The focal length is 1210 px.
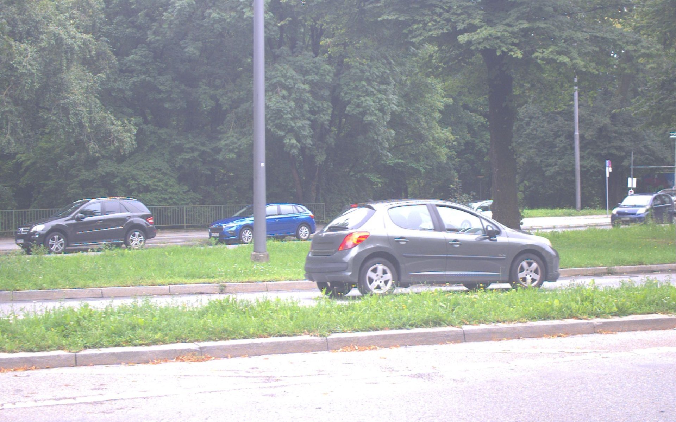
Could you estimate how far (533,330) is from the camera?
11.8m

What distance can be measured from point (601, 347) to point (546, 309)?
3.49 ft

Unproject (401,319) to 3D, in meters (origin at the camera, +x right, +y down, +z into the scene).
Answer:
(0.64, 1.08, 11.71)

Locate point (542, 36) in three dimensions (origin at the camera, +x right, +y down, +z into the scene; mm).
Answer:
(4714, -3859, 27505)

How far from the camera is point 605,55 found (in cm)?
2975

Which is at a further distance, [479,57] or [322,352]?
[479,57]

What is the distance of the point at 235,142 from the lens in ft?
168

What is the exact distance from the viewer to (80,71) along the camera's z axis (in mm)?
43549

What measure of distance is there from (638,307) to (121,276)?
10.2m

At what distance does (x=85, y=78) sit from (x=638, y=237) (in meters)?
22.9

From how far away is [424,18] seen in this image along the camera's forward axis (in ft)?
88.2

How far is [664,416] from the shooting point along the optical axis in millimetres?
8069

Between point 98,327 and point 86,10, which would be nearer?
point 98,327

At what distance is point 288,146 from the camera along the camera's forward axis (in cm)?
5721

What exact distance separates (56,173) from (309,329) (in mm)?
46522

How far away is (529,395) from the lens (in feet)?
29.2

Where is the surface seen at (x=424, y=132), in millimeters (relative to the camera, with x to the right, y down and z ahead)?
(4313, -3600, 58480)

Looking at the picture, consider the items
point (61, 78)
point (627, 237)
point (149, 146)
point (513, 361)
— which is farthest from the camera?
point (149, 146)

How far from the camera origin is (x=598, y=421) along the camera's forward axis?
7.89 metres

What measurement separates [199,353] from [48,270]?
32.8 feet

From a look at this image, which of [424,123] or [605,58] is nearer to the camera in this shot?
[605,58]

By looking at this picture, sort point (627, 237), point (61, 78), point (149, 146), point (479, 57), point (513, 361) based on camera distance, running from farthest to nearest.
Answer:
point (149, 146), point (61, 78), point (627, 237), point (479, 57), point (513, 361)

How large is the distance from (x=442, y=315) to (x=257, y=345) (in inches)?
80.1
